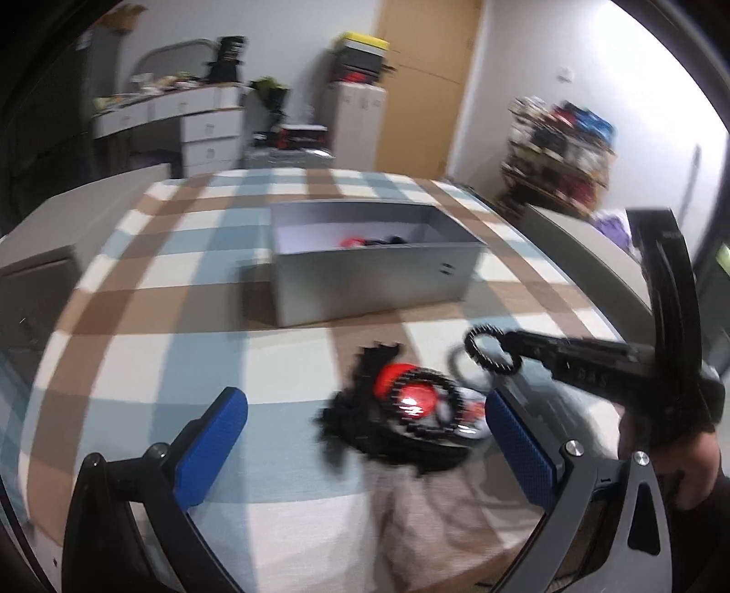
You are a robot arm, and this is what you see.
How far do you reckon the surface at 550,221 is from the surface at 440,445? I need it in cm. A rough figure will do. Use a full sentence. The distance of the surface at 550,221 from the surface at 440,445 is about 53 cm.
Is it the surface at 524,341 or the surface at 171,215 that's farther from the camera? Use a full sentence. In this photo, of the surface at 524,341 and the surface at 171,215, the more distant one is the surface at 171,215.
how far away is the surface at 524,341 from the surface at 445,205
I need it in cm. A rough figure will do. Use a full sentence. A string stretched from the surface at 445,205 to the surface at 524,341 would measure 40 cm.
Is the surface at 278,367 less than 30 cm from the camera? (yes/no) yes
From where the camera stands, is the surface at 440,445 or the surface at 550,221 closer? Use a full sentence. Between the surface at 440,445 and the surface at 550,221, the one that comes first in depth is the surface at 440,445.
